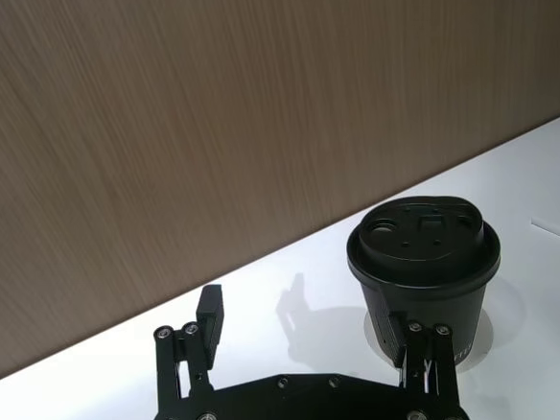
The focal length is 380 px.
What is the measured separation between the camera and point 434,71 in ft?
1.399

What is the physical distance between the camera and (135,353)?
13.53 inches

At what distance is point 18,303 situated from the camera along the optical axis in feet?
1.102

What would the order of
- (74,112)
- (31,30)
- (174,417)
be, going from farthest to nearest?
1. (74,112)
2. (31,30)
3. (174,417)

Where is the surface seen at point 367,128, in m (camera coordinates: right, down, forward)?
(0.097, -0.091, 0.419)

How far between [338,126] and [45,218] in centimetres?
28.7

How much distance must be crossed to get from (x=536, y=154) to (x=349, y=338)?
373mm

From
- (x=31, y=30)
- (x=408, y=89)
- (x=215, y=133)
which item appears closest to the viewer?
(x=31, y=30)

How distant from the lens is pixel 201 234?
387mm

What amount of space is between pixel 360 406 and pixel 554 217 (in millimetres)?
364

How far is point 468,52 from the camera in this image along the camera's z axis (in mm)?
436

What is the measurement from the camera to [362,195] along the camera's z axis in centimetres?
45.8

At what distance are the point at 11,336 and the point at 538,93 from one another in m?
0.691

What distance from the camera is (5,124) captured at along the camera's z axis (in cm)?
28.0

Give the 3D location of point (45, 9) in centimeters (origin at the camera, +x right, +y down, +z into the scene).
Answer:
(-16.0, -13.7, 26.4)

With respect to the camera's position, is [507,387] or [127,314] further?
[127,314]

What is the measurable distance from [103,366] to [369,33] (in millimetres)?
403

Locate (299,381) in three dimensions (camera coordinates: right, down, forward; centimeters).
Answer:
(0.6, 4.8, 10.5)

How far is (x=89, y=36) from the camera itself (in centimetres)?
28.0

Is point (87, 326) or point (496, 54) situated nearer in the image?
point (87, 326)

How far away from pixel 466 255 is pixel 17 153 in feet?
1.042

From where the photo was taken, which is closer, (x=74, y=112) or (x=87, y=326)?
(x=74, y=112)

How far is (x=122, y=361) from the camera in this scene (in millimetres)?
339
